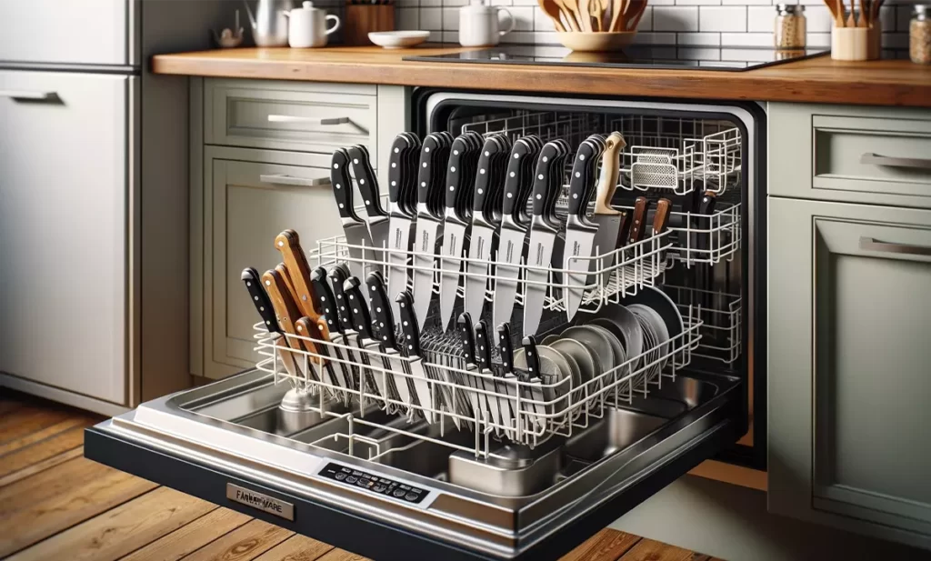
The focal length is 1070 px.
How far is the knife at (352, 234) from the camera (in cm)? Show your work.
Edge pixels: (339, 148), (368, 298)
Physical size across the view ≈ 25.2 cm
Size in the image = √((368 − 339)² + (298 − 148)²) = 153 px
Distance from the camera = focal length × physical size / size in the image = 1070 × 25.2 / 153 = 176.2 cm
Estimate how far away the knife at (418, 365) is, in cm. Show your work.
Edge pixels: (402, 292), (427, 421)
Physical size across the view ≈ 18.6 cm
Size in the image = √((427 − 402)² + (421 − 292)²) = 131 px
Distance from the camera = focal length × physical size / size in the image = 1070 × 18.6 / 131 = 151.9 cm
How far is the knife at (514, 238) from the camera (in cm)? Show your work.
Edge pixels: (528, 134), (495, 343)
Physical size across the view ≈ 31.9 cm
Size in the image = √((528 − 495)² + (343 − 134)²) = 212 px
Distance from the camera = focal length × physical size / size in the image = 1070 × 31.9 / 212 = 161.0 cm
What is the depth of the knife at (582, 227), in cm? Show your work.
Edge pixels: (590, 135), (573, 317)
Physical size across the view ≈ 27.0 cm
Size in the image = √((590 − 573)² + (317 − 135)²) = 183 px
Distance from the camera = focal length × physical size / size in the image = 1070 × 27.0 / 183 = 157.9 cm
